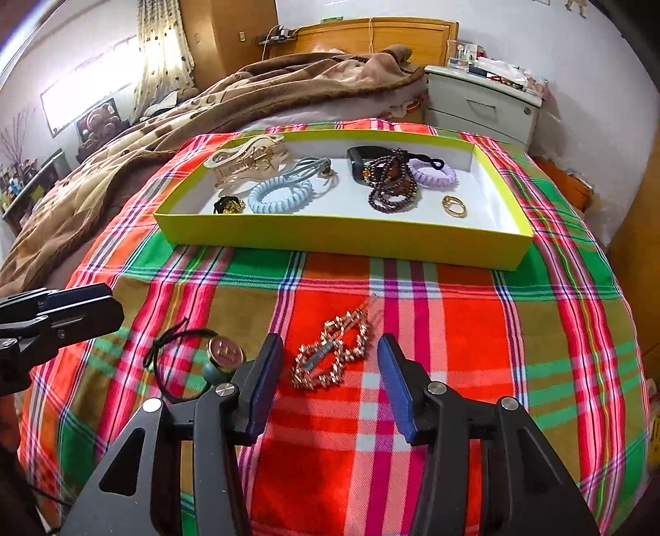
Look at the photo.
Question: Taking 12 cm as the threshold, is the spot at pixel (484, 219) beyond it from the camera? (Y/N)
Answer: Y

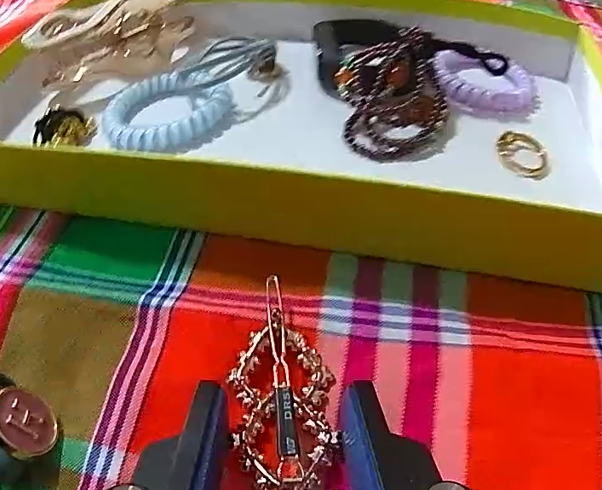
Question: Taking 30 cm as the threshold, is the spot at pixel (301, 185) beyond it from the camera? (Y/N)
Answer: N

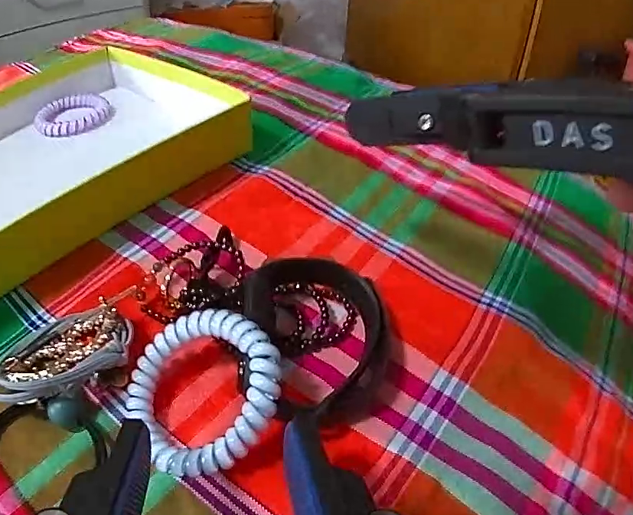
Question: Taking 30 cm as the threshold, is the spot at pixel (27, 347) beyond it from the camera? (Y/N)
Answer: N

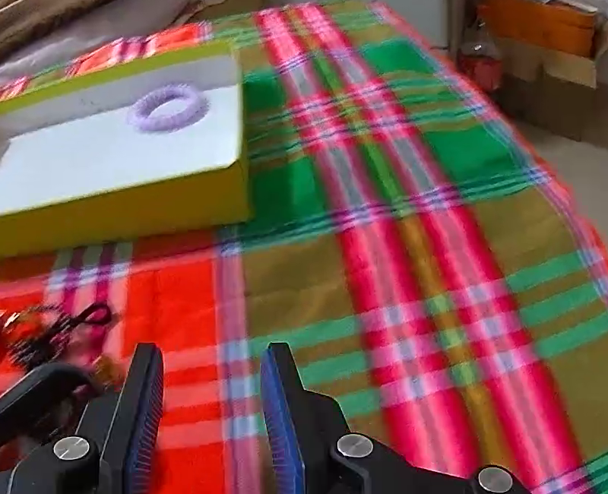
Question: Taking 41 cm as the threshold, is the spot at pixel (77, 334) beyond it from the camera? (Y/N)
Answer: N

